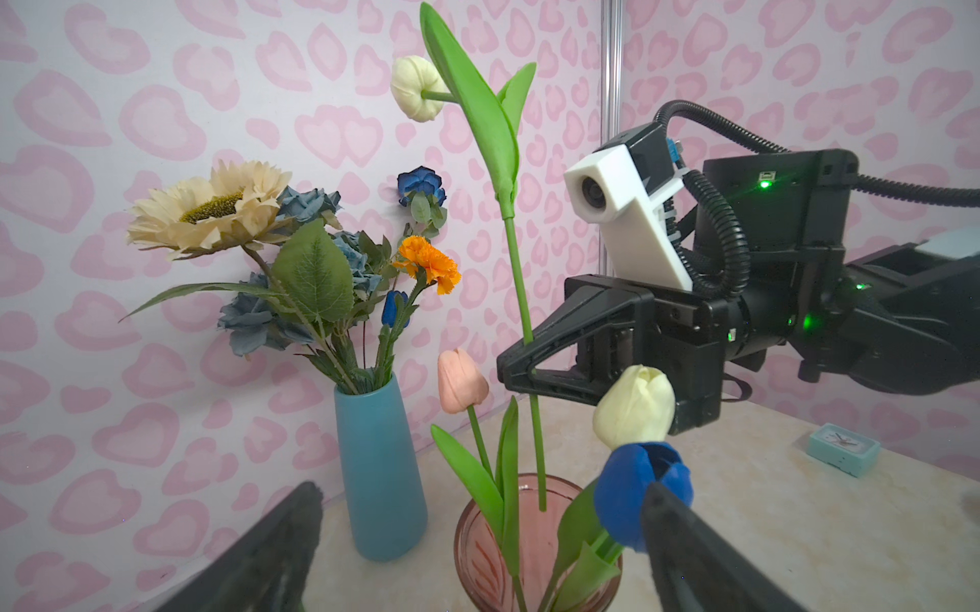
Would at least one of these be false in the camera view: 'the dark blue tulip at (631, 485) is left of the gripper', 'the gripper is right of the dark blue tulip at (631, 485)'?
Yes.
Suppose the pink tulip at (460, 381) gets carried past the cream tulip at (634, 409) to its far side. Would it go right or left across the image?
Right.
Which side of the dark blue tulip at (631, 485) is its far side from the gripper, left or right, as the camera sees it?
Right.
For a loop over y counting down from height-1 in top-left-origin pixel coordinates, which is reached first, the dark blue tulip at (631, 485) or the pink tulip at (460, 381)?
The dark blue tulip.
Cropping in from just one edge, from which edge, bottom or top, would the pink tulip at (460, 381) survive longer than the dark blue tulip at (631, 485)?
Bottom.
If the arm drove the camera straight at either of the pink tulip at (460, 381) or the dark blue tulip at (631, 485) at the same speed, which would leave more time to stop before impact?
The pink tulip.
